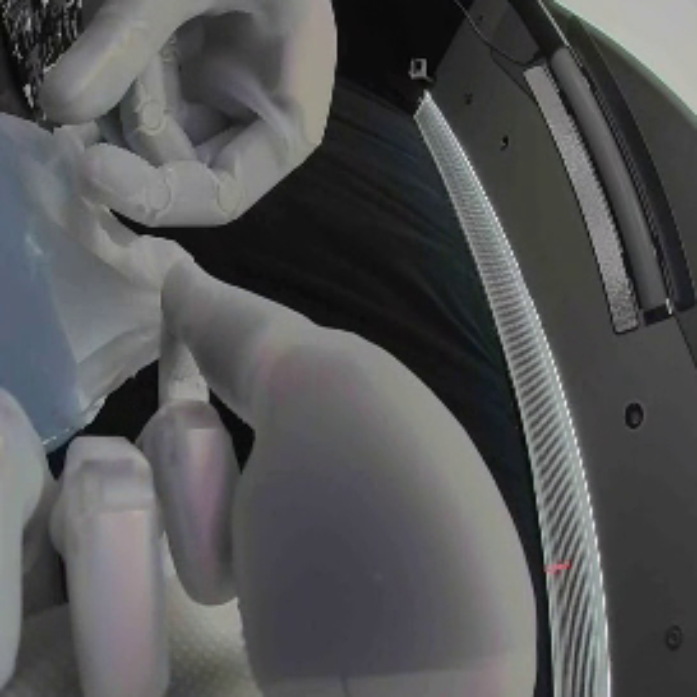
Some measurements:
Between the spot at (527, 345) and the spot at (389, 149), the object deeper in the scene is the spot at (389, 149).
The spot at (527, 345) lies at a distance from the spot at (361, 82) of about 1.91 metres.
The spot at (425, 113) sits 2.58 metres from the camera.
When the spot at (402, 269) and the spot at (407, 118) are compared by distance to the camera, the closer is the spot at (402, 269).
